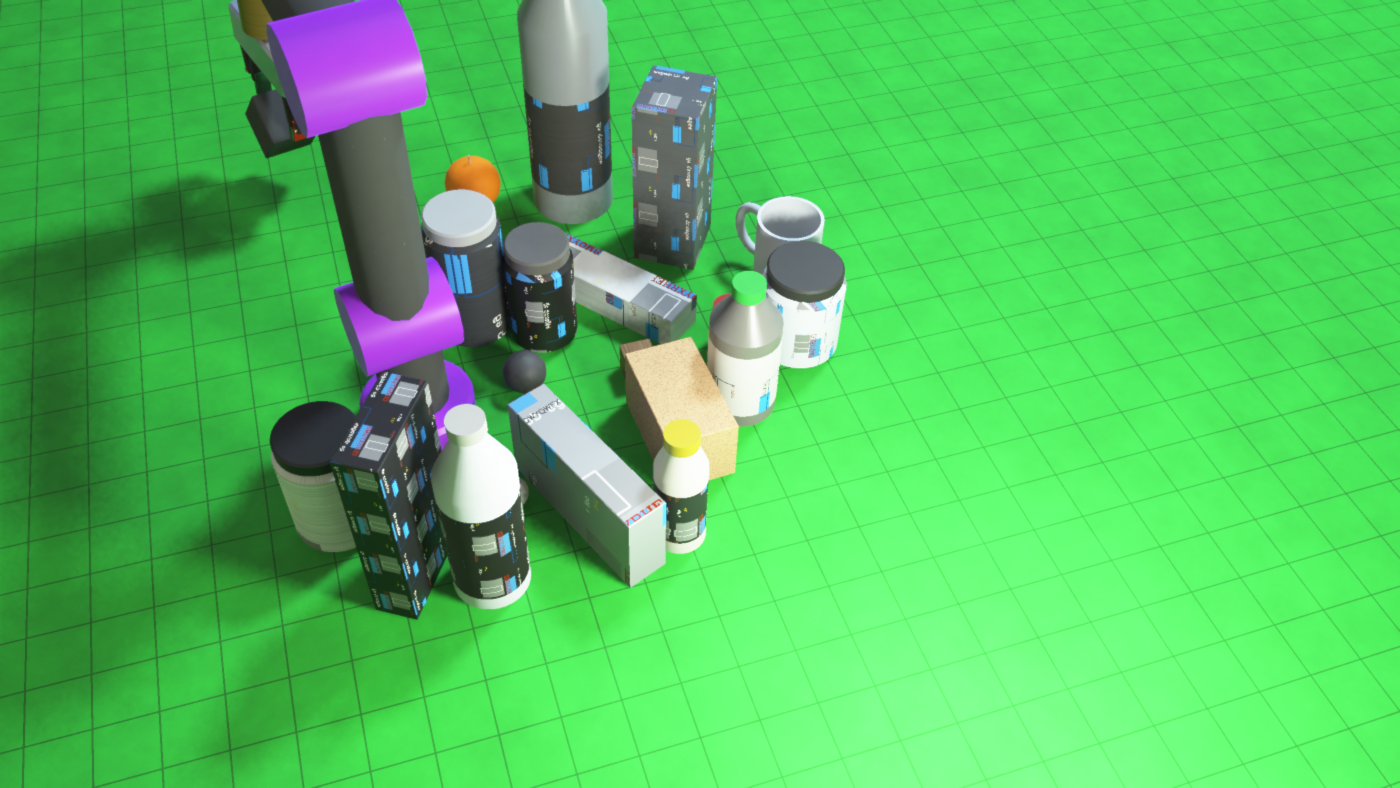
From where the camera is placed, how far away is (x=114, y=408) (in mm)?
1177

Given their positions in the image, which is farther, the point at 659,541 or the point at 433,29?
the point at 433,29

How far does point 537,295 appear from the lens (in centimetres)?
117.3

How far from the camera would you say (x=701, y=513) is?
1.056 metres

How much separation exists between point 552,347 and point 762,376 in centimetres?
22.4

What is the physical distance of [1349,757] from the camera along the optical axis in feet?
3.208

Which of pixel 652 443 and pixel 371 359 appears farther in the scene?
pixel 652 443

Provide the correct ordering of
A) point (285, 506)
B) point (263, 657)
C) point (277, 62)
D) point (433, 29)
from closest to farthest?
point (277, 62)
point (263, 657)
point (285, 506)
point (433, 29)

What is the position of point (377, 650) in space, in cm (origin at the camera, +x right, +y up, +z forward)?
(-26.2, -20.8, 101.6)

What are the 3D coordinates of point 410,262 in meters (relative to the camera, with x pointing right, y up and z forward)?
(-0.231, 0.105, 0.999)

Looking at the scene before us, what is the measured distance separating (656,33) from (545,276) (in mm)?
586

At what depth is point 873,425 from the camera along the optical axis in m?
1.189

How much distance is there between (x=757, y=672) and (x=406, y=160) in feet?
1.599

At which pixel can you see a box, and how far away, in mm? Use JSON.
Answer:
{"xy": [673, 165], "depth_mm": 1227}

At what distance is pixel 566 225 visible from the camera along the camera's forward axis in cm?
136.6

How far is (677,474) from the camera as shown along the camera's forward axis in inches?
39.75

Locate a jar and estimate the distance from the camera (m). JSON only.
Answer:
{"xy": [540, 287], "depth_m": 1.166}

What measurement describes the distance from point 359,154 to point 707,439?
38.2cm

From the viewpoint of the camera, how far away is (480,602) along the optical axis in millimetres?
1037
